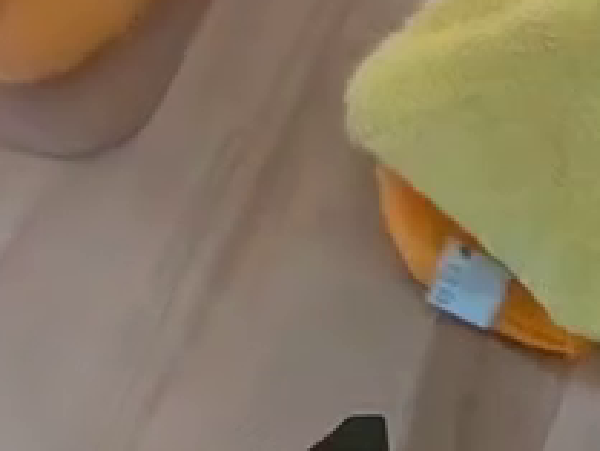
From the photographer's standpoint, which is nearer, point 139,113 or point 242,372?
point 242,372

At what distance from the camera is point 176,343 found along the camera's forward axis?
28.9 cm

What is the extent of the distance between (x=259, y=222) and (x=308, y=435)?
71 millimetres

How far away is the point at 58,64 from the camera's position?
31.2 centimetres

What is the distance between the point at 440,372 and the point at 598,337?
49 millimetres

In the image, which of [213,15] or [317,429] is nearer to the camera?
[317,429]

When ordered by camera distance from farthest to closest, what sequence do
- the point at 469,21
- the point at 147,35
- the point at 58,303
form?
the point at 147,35
the point at 58,303
the point at 469,21

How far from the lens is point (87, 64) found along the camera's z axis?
0.334m

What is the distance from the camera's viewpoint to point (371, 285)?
0.951 feet

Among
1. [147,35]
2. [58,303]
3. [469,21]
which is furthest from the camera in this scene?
[147,35]

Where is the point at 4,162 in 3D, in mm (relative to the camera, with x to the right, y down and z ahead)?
(-95, -20, 321)

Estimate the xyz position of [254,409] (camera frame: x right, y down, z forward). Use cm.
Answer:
(-1.3, 5.5, 27.7)

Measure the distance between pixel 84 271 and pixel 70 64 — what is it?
0.067m

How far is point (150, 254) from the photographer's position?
303 millimetres

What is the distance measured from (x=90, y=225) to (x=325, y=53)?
0.321 ft

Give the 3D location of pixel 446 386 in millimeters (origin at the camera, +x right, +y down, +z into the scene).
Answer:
(44, 48, 274)

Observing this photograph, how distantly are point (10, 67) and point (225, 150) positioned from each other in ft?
0.226

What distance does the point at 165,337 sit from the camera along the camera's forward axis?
0.290m

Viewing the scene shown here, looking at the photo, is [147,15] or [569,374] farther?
[147,15]

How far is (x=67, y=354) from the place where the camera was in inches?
11.46

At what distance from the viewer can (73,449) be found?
10.95 inches

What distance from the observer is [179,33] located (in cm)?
33.7
